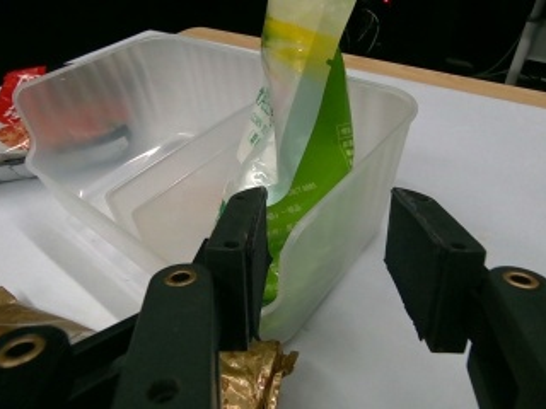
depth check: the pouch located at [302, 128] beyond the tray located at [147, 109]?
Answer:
no
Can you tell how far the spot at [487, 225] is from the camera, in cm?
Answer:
Roughly 24.1cm.
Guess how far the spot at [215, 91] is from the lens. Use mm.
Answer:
300mm or so.
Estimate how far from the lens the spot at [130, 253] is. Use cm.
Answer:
It's about 22.4cm away.
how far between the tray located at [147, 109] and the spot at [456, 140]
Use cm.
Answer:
approx 27.0cm
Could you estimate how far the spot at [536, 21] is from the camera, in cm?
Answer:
It's about 125.2cm away.
